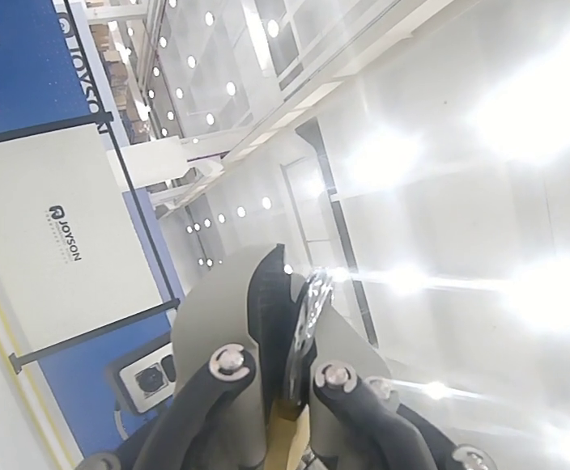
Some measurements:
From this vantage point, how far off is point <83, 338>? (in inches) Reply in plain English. The depth of point <83, 338> is 107.3 in.
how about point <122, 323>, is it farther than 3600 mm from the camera no
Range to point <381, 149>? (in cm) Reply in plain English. In this image, the depth of point <381, 149> is roughly 471.4 cm.
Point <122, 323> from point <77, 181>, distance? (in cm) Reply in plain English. The distance of point <122, 323> from point <77, 181> is about 104.8 cm.
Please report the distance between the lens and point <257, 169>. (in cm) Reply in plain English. The distance from the camera to point <257, 169> is 725.7 cm.
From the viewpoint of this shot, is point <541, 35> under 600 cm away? yes
